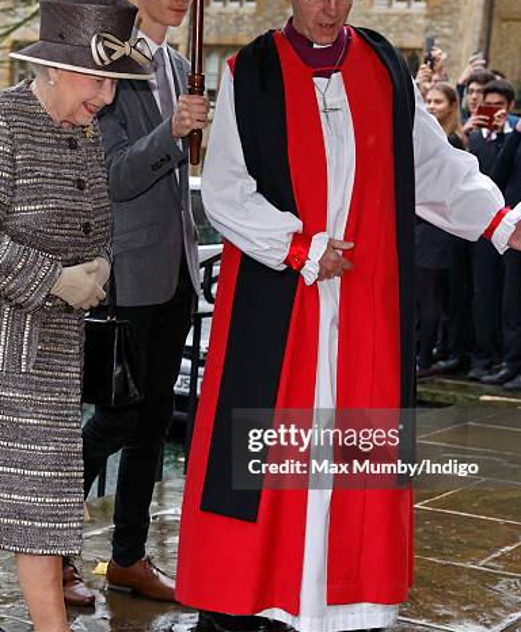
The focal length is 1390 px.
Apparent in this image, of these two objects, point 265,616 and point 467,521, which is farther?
point 467,521

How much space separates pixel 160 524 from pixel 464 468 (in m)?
2.03

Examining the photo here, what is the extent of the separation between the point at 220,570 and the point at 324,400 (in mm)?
664

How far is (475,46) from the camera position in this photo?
41147 millimetres

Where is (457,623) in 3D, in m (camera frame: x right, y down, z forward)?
(0.69, 1.07, 4.86)

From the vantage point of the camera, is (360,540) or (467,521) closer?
(360,540)

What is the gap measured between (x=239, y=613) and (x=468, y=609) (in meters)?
0.95

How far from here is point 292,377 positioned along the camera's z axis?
458 centimetres

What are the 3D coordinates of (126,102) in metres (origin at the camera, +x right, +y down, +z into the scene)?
(-0.47, -0.75, 4.83)

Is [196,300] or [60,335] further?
[196,300]

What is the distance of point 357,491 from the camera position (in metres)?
4.61

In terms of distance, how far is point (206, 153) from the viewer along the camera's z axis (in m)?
4.64

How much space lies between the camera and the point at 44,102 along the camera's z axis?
4.02 metres

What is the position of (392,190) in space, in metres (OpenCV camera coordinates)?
(0.44, -0.42, 4.66)

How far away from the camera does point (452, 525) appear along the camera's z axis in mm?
6144

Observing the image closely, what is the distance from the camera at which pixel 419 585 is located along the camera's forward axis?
5.26 m

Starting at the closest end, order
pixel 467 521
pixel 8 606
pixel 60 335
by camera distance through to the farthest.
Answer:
pixel 60 335, pixel 8 606, pixel 467 521

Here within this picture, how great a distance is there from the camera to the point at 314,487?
179 inches

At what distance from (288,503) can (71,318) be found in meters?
1.01

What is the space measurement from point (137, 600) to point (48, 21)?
7.02 ft

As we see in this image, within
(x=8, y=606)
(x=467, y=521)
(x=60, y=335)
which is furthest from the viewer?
(x=467, y=521)

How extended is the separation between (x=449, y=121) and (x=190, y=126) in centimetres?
597

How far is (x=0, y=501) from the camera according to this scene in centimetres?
397
